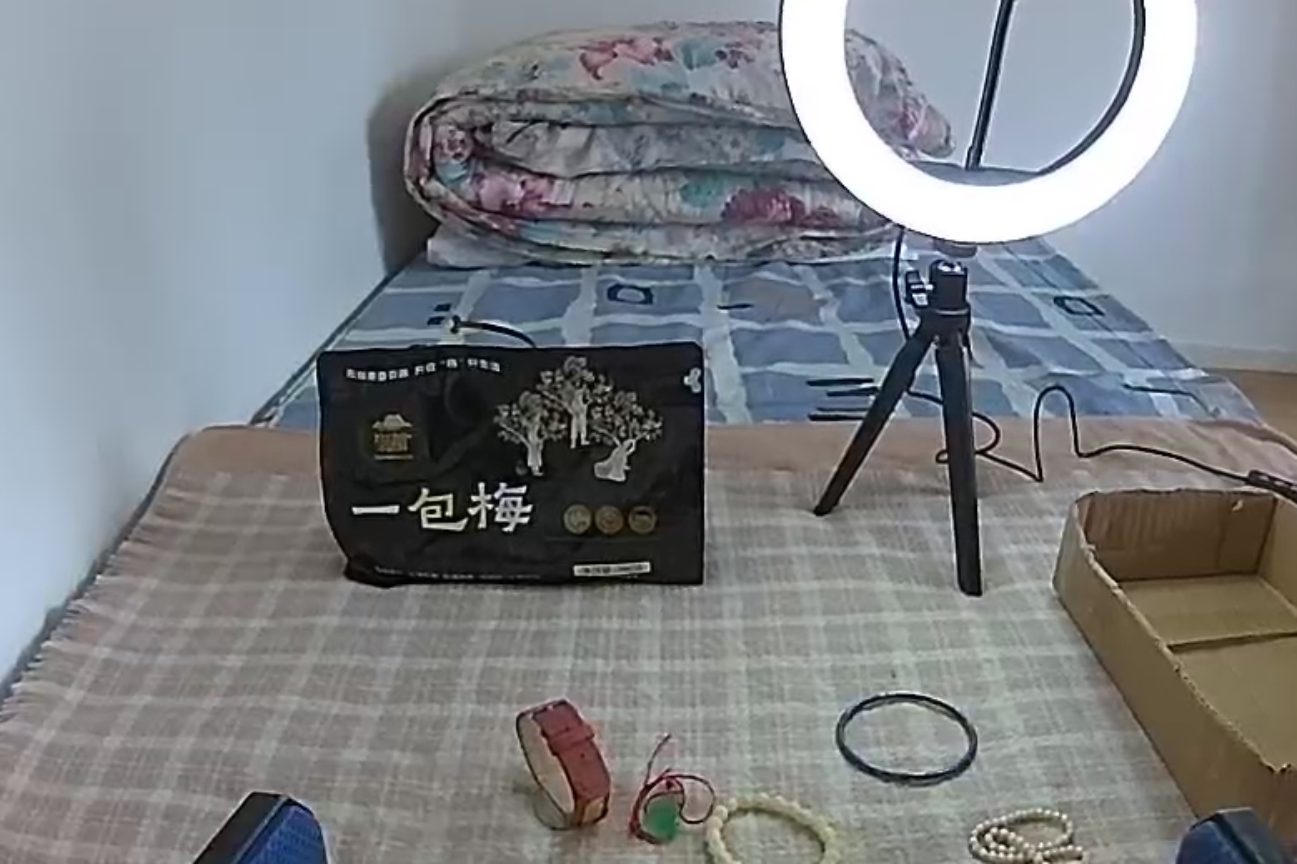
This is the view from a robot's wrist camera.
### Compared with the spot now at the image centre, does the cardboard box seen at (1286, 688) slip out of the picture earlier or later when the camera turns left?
earlier

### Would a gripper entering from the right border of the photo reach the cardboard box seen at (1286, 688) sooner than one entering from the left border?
yes

